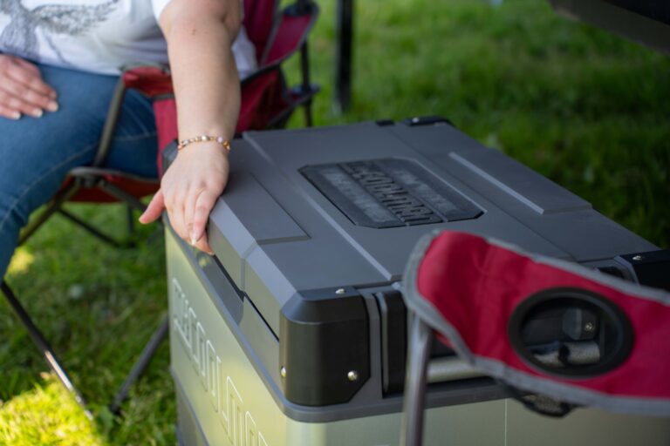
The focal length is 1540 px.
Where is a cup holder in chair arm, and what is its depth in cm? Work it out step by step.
Location: (570, 333)
Edge pixels: (508, 325), (632, 341)
Size in the image = √((632 - 508)² + (341 - 325)²) = 125 px
Physical size ≈ 11.1 cm
Depth = focal length · physical size / size in the image = 1540 · 11.1 / 125 = 136.8 cm
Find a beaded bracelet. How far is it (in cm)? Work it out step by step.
Location: (205, 139)
Edge pixels: (179, 142), (229, 141)
Size in the image = √((229 - 179)² + (142 - 141)²) = 50 px
Physical size ≈ 5.8 cm
Depth = focal length · physical size / size in the image = 1540 · 5.8 / 50 = 178.6 cm
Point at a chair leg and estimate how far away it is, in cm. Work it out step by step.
Location: (140, 365)
Edge pixels: (112, 412), (168, 318)
Size in the image = √((168 - 112)² + (412 - 318)²) = 109 px
Physical size ≈ 15.3 cm
Depth = focal length · physical size / size in the image = 1540 · 15.3 / 109 = 216.2 cm
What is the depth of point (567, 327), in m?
1.47
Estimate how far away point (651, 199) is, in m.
2.71
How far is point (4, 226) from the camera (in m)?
1.90
